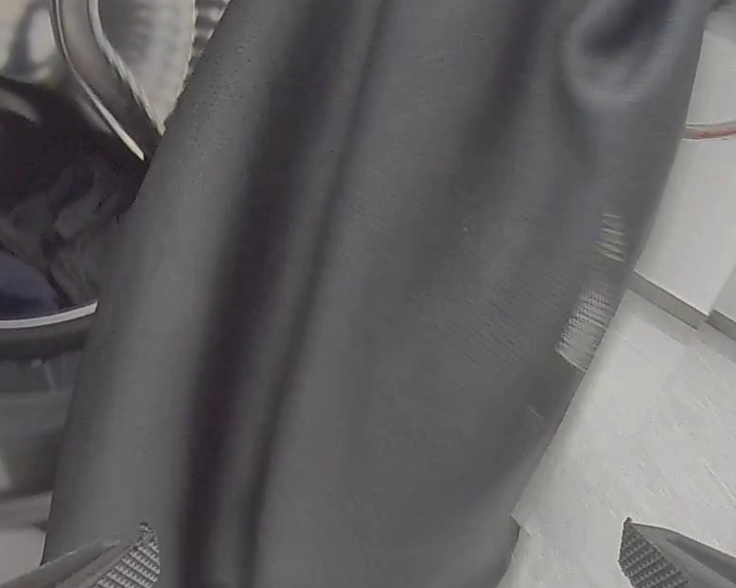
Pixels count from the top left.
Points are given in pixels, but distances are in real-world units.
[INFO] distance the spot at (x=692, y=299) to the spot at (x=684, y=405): 1.10 m
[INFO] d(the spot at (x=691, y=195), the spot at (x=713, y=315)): 0.66 m
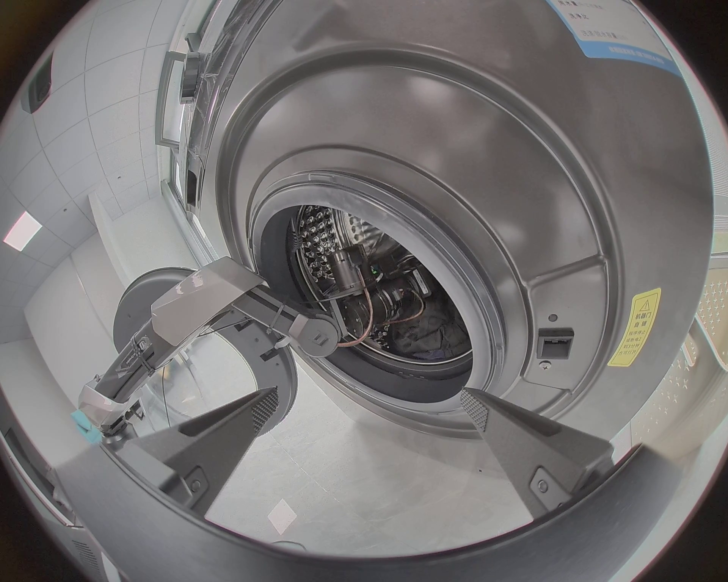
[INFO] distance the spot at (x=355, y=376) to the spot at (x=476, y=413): 0.28 m
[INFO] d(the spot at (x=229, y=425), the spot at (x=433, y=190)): 0.14 m
